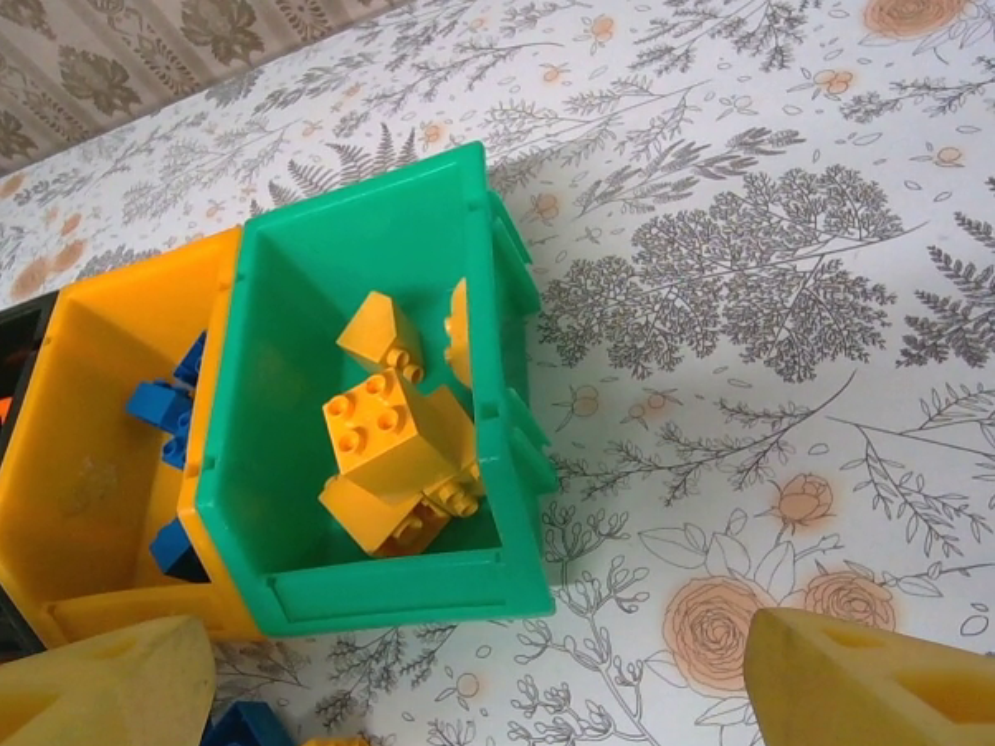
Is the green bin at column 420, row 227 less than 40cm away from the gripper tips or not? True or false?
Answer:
true
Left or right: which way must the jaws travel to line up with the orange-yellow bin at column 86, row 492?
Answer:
left
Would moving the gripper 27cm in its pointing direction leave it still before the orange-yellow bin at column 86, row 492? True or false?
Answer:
false
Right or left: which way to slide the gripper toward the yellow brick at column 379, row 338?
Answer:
left
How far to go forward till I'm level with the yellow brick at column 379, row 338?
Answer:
21.2cm
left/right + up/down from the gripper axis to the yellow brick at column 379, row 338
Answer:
4.2cm to the left / 3.0cm down
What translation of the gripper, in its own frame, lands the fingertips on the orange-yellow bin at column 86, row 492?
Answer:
19.1cm to the left / 10.6cm down / 20.1cm forward
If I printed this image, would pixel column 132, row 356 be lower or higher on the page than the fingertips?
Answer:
higher
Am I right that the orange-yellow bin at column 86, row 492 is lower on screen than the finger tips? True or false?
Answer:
false
